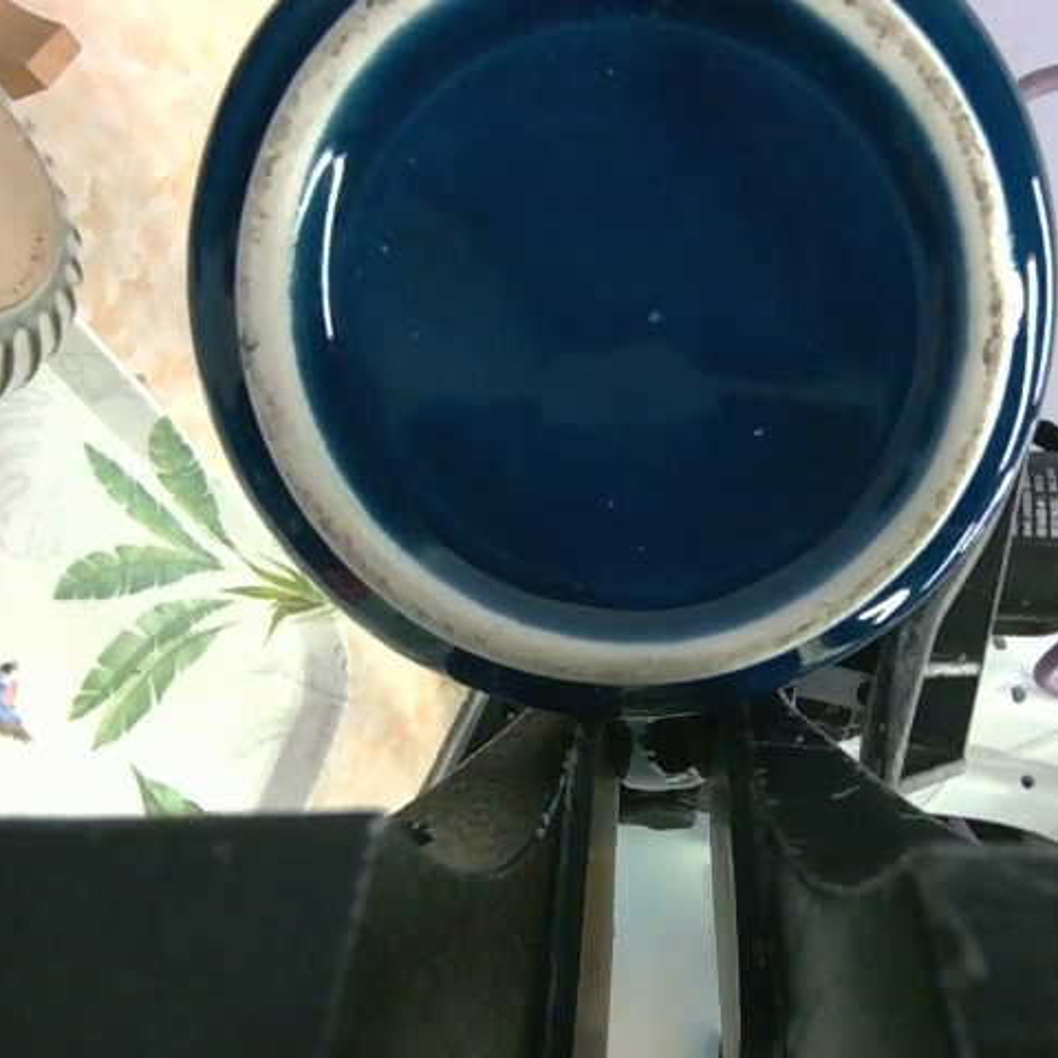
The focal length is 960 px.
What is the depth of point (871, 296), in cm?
8.9
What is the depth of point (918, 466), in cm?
9.0
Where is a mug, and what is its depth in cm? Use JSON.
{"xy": [618, 243], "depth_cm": 8.8}
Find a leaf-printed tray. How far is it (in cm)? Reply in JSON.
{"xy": [27, 530], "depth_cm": 30.1}
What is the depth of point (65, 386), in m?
0.319
